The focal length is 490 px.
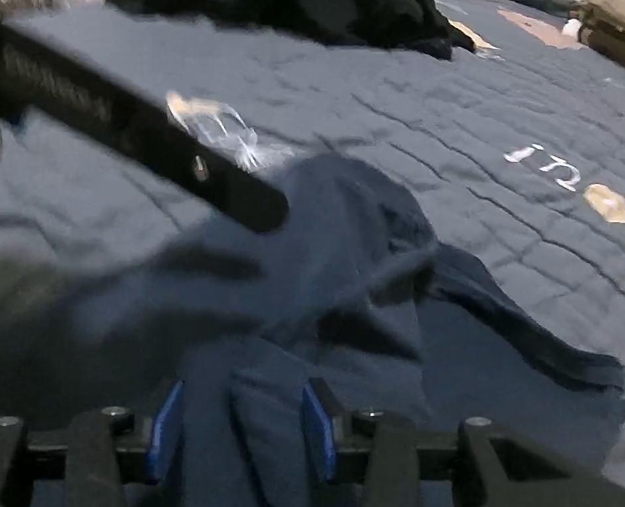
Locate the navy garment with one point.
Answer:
(356, 240)

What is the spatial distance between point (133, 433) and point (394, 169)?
1.129ft

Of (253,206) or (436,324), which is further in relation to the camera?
(436,324)

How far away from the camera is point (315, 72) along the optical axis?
536 millimetres

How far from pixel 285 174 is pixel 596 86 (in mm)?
845

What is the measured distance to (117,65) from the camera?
49.1cm

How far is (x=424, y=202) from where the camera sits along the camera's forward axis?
37.3cm

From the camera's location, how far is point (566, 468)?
0.234ft

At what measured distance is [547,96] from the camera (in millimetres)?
673

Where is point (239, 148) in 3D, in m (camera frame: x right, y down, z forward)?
(-0.057, -0.084, 0.384)

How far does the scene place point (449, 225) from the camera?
35.6 cm

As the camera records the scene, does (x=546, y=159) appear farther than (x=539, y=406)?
Yes

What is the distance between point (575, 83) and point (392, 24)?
1.369 ft

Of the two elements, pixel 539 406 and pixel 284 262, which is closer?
pixel 539 406

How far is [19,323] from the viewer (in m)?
0.200

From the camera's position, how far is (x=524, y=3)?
1.401m

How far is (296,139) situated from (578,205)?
271mm

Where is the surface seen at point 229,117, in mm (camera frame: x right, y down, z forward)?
(-71, -121, 422)
